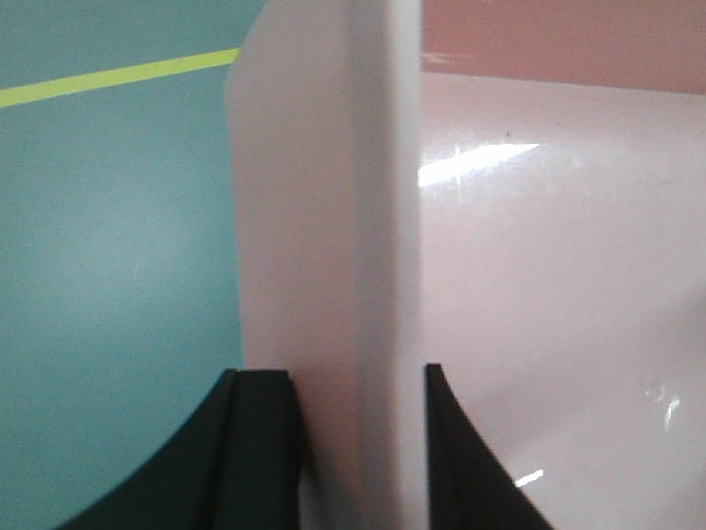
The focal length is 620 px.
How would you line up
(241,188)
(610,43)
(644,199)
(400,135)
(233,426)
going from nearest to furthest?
(400,135) → (233,426) → (241,188) → (610,43) → (644,199)

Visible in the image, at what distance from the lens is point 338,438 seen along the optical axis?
0.294 ft

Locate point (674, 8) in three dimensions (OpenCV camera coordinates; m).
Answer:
(0.098, -0.078, 0.191)

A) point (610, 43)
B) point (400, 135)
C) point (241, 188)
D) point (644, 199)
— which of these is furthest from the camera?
point (644, 199)

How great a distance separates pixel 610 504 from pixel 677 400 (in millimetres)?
50

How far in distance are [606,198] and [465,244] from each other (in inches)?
2.56

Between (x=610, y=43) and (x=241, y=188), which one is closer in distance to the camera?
(x=241, y=188)

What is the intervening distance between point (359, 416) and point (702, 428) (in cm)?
22.0

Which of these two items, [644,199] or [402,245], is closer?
[402,245]

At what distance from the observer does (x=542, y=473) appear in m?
0.229

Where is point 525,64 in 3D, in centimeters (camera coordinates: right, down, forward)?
(5.9, -6.8, 21.2)

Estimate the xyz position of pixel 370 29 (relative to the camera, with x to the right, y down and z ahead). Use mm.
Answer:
(2, -28, 72)

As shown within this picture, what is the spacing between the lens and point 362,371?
0.082 metres

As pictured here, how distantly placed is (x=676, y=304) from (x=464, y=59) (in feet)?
0.438

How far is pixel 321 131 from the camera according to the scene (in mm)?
94

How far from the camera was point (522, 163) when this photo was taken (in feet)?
0.741

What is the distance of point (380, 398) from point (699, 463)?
0.223m

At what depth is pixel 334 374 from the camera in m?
0.091

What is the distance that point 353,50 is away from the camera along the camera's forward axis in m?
0.079

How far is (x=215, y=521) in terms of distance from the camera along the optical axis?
7.3 centimetres

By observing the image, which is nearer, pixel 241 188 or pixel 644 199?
pixel 241 188

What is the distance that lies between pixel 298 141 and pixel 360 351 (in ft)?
0.138

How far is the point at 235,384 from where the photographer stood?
0.332 ft
